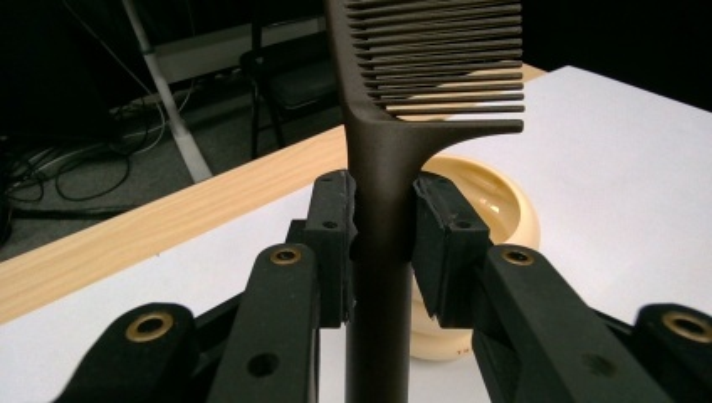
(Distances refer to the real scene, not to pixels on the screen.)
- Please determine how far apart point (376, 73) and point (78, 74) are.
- 1.476 meters.
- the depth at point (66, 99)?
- 1.265 meters.
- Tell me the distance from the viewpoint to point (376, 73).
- 0.103 meters.
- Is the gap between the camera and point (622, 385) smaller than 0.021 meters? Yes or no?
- No.
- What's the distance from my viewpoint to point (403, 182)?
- 0.099 meters.
